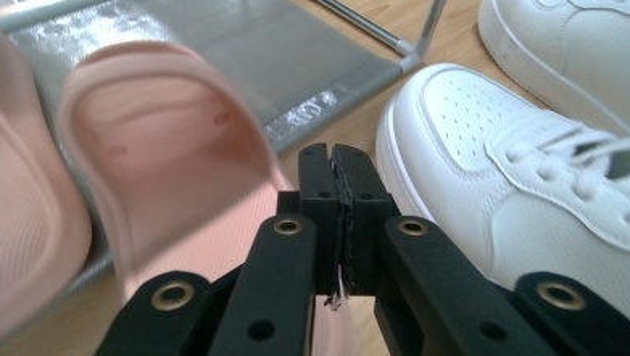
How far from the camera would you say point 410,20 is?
359 millimetres

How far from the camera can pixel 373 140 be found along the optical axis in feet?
0.85

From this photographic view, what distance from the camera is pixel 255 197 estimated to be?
0.579ft

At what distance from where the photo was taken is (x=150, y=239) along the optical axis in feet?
0.53

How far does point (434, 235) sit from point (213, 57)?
0.898 feet

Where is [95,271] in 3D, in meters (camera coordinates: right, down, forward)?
(-0.116, 0.050, 0.182)

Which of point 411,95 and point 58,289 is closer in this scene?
point 58,289

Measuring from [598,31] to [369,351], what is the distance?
10.66 inches

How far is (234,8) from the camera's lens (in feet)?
1.11

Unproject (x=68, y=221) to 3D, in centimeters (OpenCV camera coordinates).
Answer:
(-12.3, 2.2, 17.0)

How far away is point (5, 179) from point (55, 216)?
40 millimetres

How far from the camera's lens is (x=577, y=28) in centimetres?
26.3

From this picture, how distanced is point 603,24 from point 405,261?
0.29 meters

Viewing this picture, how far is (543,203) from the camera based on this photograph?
155 millimetres

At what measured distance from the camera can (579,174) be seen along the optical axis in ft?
0.50

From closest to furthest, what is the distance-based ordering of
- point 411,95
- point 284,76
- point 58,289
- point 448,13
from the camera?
1. point 58,289
2. point 411,95
3. point 284,76
4. point 448,13

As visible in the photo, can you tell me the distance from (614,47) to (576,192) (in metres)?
0.17

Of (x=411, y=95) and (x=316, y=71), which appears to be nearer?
(x=411, y=95)

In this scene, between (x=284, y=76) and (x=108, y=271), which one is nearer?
(x=108, y=271)

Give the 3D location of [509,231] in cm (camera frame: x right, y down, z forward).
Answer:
(9.0, 2.5, 16.3)

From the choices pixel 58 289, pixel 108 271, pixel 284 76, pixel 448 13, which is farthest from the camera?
pixel 448 13

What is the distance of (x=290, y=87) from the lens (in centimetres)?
28.1
